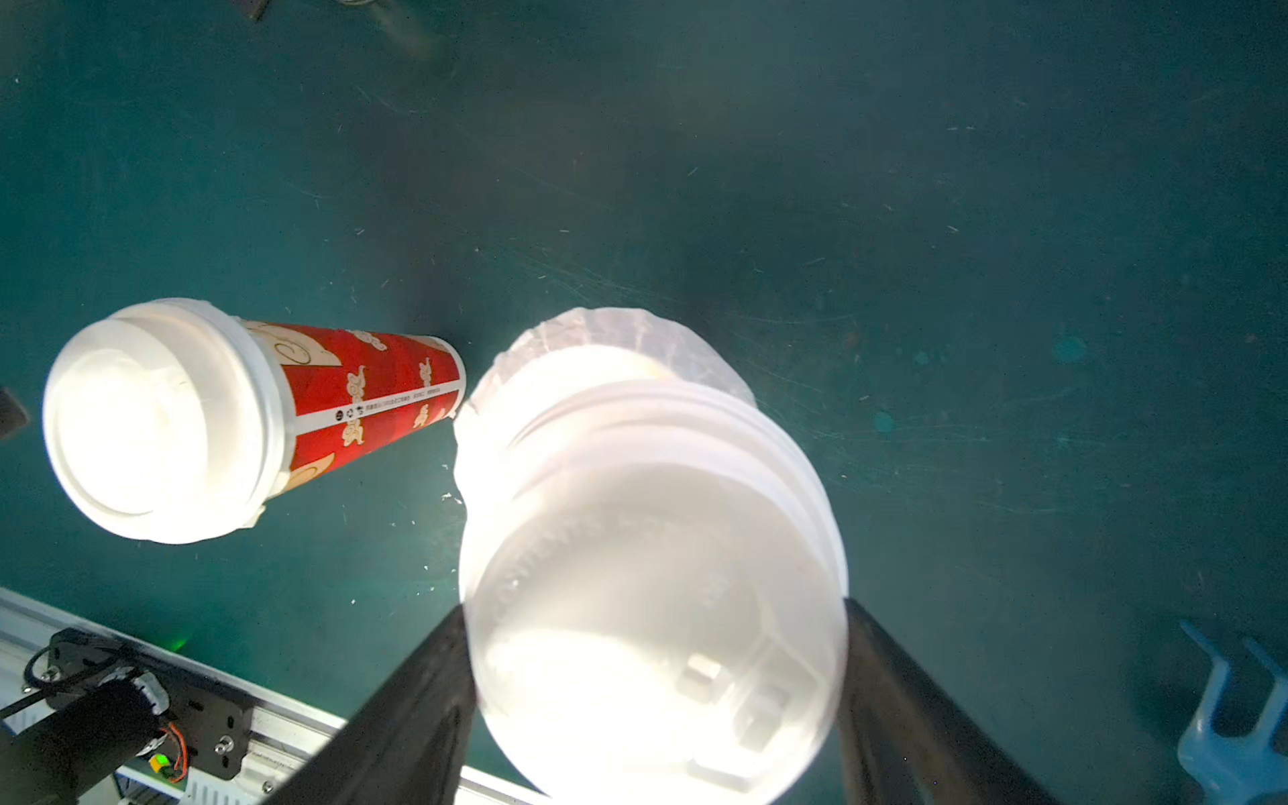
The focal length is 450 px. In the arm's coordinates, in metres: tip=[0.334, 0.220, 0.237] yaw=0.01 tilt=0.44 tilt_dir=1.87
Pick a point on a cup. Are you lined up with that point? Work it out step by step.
Cup: pixel (203, 409)
Going straight down, the gripper lands at: (646, 636)
Offset right in the image ≈ -0.165 m
Offset up in the image ≈ 0.037 m
Image right, in the arm's axes = (cos(yaw), sin(yaw)) = (cos(0.01), sin(0.01)) = (1.000, 0.010)
Image up, in the arm's axes = (-sin(yaw), cos(yaw)) = (-0.010, 1.000)
Move = offset right × image right + offset up × image up = -0.165 × (1.000, 0.010) + 0.037 × (-0.010, 1.000) = (-0.165, 0.035) m
Goal = tip + move = (0.334, 0.220) + (-0.165, 0.035) = (0.169, 0.255) m
Length of the move = √((-0.165)² + 0.035²) = 0.169 m
Lined up (within 0.02 m)? 0.169 ≥ 0.02, so no
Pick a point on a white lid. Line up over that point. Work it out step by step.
White lid: pixel (163, 398)
Going straight down, the gripper lands at: (646, 636)
Offset right in the image ≈ -0.184 m
Offset up in the image ≈ 0.040 m
Image right, in the arm's axes = (cos(yaw), sin(yaw)) = (cos(0.01), sin(0.01)) = (1.000, 0.010)
Image up, in the arm's axes = (-sin(yaw), cos(yaw)) = (-0.010, 1.000)
Move = offset right × image right + offset up × image up = -0.184 × (1.000, 0.010) + 0.040 × (-0.010, 1.000) = (-0.184, 0.038) m
Goal = tip + move = (0.334, 0.220) + (-0.184, 0.038) = (0.150, 0.258) m
Length of the move = √((-0.184)² + 0.038²) = 0.188 m
Lined up to begin with (within 0.02 m)? 0.188 ≥ 0.02, so no
